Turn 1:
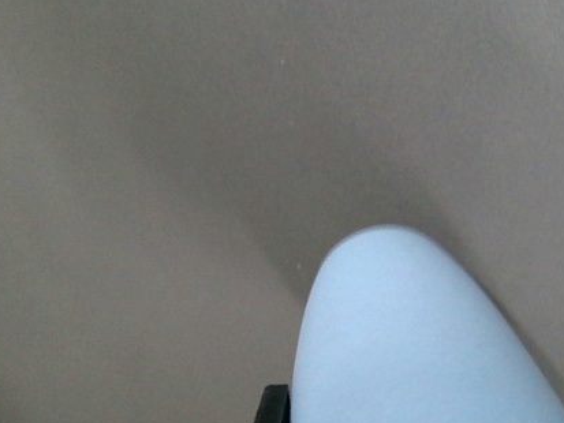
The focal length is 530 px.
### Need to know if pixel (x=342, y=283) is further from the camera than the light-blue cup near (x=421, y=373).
Yep

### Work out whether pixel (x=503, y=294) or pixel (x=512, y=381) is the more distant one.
pixel (x=503, y=294)

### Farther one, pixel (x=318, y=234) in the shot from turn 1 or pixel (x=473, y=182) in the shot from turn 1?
pixel (x=318, y=234) in the shot from turn 1

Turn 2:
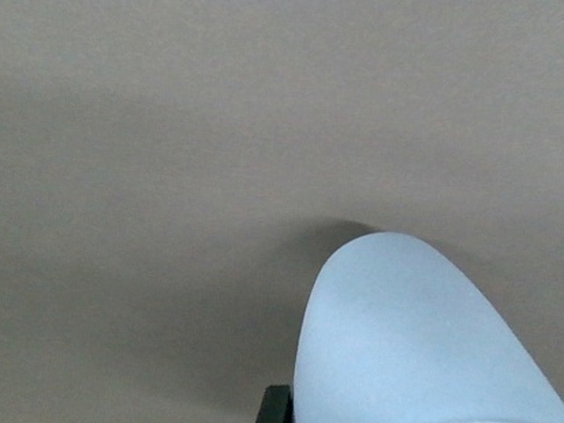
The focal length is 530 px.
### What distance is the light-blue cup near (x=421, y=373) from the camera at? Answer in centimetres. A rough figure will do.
11

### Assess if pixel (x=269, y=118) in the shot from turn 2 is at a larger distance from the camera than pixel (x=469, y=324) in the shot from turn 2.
Yep

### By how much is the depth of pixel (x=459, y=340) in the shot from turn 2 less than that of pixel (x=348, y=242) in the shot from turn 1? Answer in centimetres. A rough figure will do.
9

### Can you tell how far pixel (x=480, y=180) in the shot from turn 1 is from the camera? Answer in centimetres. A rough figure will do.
19

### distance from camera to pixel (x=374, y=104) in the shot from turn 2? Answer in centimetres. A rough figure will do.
21

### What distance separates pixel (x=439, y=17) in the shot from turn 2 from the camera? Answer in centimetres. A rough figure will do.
20

